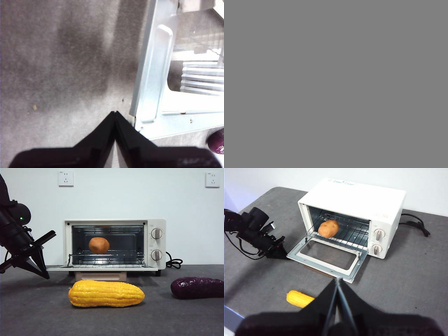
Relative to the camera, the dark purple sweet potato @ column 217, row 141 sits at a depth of 33.1 centimeters.
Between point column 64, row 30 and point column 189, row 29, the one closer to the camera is point column 64, row 30.
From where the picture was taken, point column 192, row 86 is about 22.0 centimeters away.
